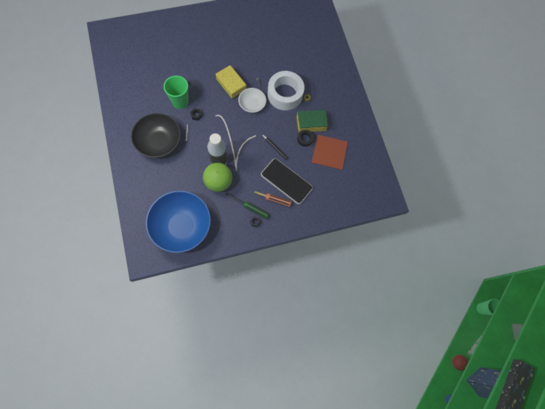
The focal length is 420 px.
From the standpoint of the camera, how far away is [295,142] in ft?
4.33

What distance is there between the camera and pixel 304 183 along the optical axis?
1271 millimetres

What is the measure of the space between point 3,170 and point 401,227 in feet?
6.07

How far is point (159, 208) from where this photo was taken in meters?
1.20

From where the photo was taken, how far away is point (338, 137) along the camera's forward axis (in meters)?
1.33

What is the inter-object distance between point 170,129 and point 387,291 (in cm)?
117.3

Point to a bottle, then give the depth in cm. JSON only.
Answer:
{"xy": [216, 149], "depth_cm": 116.3}

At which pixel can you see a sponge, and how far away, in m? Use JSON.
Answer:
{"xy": [230, 82], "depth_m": 1.326}

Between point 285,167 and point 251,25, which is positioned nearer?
point 285,167

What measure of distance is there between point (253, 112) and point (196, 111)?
0.18 m

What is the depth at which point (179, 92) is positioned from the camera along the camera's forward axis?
1.33 meters

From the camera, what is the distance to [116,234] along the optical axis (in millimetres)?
1876

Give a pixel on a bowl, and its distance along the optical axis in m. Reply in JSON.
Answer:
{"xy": [178, 221], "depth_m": 1.221}

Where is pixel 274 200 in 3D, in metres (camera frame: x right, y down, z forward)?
(0.005, -0.011, 1.243)

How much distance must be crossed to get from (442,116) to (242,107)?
1269mm

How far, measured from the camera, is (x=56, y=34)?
2.16 metres

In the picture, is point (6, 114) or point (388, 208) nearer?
point (388, 208)

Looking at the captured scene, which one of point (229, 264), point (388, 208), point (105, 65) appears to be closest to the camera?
point (388, 208)

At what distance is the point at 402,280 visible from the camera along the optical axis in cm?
188.6

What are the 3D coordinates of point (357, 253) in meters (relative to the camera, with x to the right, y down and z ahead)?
(0.387, 0.220, 1.911)
